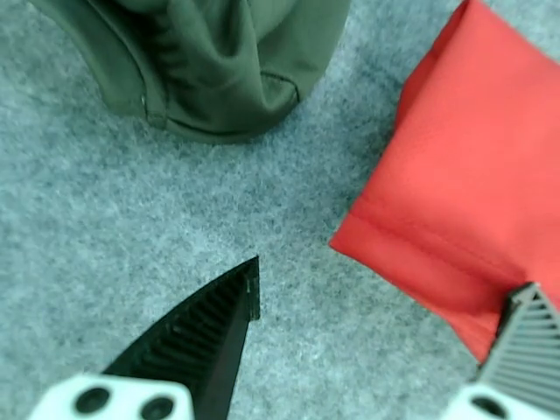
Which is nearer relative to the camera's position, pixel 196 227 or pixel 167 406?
pixel 167 406

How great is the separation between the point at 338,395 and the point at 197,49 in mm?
121

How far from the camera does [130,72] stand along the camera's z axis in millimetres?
120

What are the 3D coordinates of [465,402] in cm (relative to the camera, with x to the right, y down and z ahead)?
(3.3, 3.4, 7.1)

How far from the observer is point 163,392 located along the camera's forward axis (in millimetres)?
73

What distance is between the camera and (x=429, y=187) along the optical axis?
4.66 inches

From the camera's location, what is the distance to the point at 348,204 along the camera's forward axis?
0.461ft

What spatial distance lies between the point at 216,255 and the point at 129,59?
7.0 centimetres

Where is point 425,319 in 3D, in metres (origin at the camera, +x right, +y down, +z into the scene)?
(0.051, 0.038, 0.139)

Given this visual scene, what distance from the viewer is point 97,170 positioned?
143mm

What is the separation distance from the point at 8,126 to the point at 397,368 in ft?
0.538

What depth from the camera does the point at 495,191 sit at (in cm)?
12.0

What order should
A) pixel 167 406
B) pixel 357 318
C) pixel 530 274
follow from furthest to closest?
pixel 357 318 > pixel 530 274 > pixel 167 406

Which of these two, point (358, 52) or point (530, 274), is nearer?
point (530, 274)

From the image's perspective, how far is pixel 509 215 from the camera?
0.390 feet

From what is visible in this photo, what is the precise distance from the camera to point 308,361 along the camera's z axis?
140 mm

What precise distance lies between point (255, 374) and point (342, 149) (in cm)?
8.5
